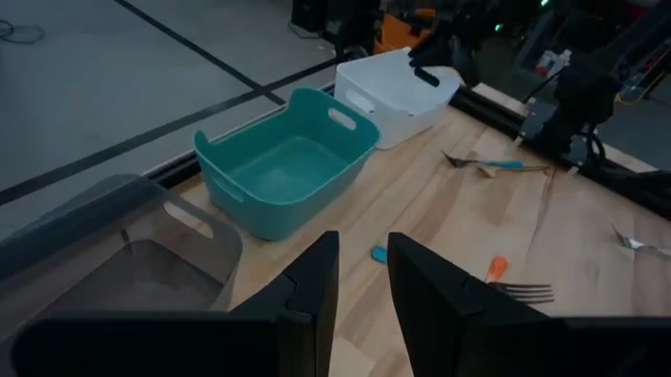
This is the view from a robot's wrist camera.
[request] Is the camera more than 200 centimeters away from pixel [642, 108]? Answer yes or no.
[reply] Yes.
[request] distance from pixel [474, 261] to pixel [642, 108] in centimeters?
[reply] About 417 centimeters.
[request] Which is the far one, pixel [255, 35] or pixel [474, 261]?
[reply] Pixel [255, 35].
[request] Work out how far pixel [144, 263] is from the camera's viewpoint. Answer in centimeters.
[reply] About 33 centimeters.
